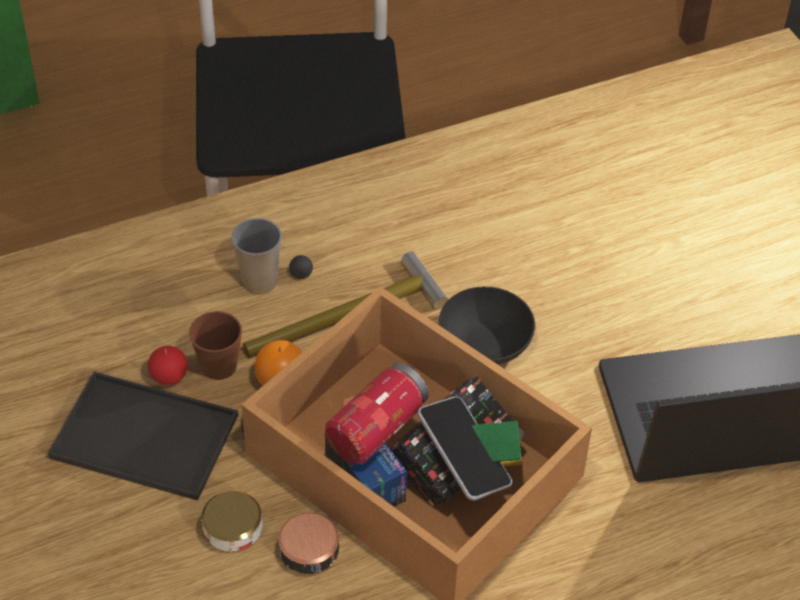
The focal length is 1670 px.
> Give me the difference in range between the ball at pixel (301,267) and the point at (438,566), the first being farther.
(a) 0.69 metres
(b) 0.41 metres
b
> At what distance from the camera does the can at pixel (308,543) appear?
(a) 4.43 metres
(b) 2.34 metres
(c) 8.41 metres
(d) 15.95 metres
b
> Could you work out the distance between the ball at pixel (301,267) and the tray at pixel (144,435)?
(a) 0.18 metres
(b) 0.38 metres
b
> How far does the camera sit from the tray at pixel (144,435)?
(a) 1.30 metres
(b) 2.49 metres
b
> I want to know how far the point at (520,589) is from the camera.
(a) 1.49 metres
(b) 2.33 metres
b
